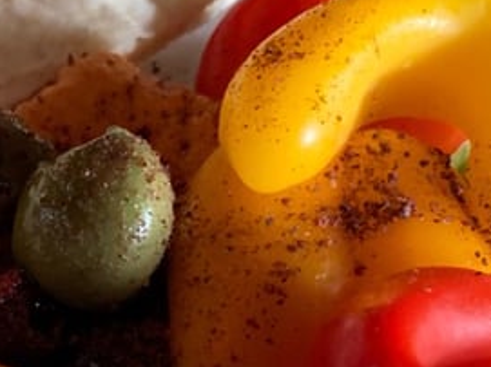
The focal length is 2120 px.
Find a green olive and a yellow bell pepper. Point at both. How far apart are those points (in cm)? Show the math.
Green olive: pixel (95, 221), depth ~ 29.3 cm
Yellow bell pepper: pixel (296, 277), depth ~ 28.8 cm
Difference in the image plane ~ 2.8 cm
Depth difference = 29.3 - 28.8 = 0.5 cm
Distance = sqrt(difference in the image plane**2 + depth difference**2) = sqrt(2.8**2 + 0.5**2) = 2.8 cm
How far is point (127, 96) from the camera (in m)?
0.34
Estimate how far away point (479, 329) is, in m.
0.27
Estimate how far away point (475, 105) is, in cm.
31.9
